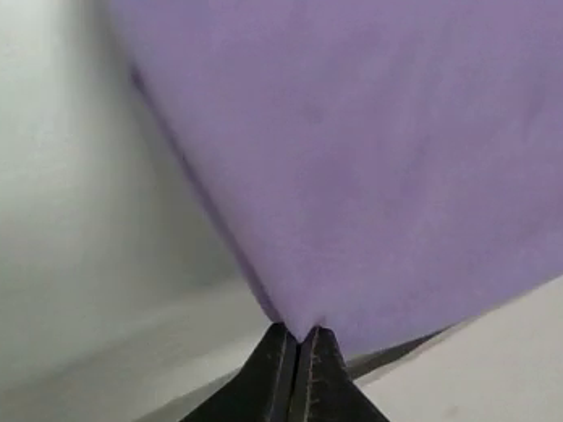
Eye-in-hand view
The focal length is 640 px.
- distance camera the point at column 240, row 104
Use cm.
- 20.6 cm
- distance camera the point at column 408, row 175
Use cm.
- 24.2 cm
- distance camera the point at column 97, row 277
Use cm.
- 20.0 cm
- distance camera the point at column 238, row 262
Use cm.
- 21.9 cm
